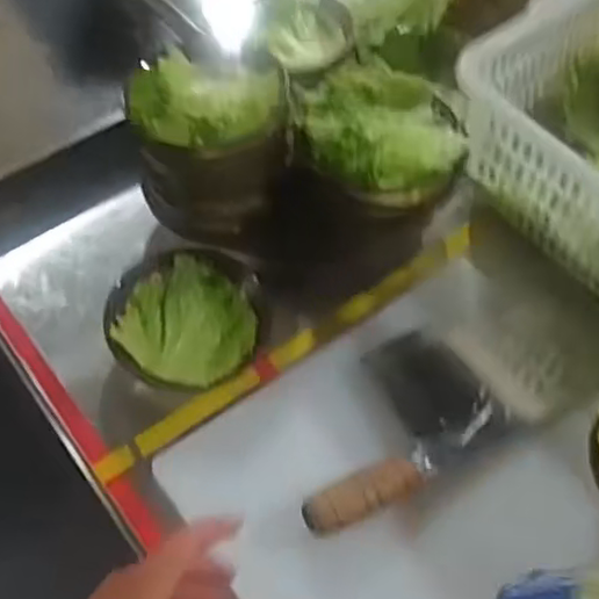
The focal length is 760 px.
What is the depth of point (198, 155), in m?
0.63
